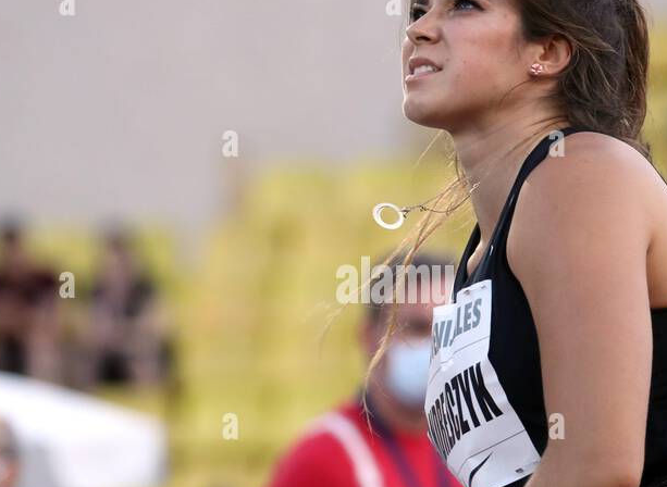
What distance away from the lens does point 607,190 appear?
4307mm

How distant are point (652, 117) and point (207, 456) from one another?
17.6 meters

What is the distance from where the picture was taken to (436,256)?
8991mm

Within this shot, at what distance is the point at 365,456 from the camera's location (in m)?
8.17

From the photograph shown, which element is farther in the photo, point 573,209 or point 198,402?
point 198,402

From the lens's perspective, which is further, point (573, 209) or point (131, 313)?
point (131, 313)

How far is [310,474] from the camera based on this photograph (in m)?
8.13

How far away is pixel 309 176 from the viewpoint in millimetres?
26728

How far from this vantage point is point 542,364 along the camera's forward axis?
4311mm

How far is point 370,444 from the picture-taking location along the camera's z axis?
8211mm

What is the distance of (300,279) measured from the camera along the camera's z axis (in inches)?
966

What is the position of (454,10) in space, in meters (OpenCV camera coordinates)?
(0.15, -0.29, 4.77)

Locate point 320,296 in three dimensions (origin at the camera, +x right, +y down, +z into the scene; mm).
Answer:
(-81, 329, 24160)

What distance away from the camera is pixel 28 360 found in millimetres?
22584

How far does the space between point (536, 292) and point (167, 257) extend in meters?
22.1

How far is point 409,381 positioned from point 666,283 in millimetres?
4094

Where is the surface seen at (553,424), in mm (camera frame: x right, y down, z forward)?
(242, 199, 4255)

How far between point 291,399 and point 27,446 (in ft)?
28.6

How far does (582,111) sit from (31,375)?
17826 millimetres

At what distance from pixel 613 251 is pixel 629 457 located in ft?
0.78
